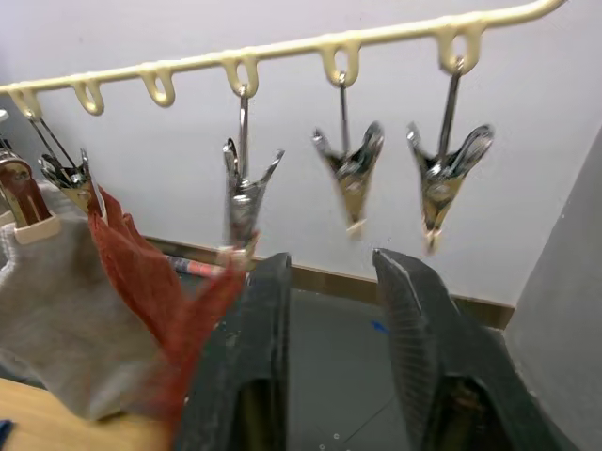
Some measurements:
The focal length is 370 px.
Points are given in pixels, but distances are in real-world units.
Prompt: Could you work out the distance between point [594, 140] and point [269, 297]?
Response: 0.941m.

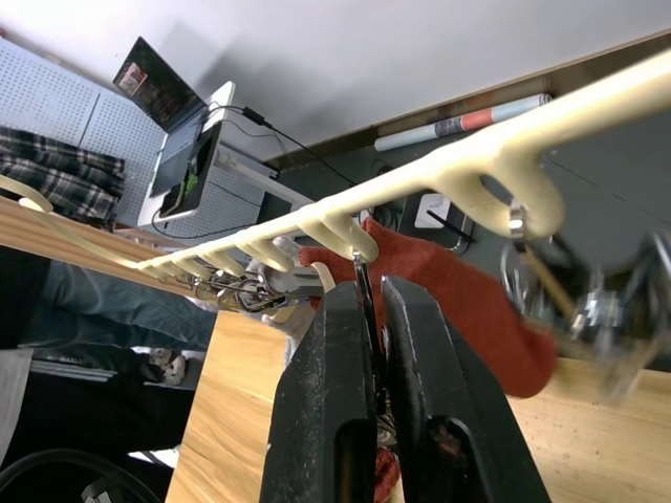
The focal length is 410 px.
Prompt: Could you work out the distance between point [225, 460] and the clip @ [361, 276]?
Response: 0.534m.

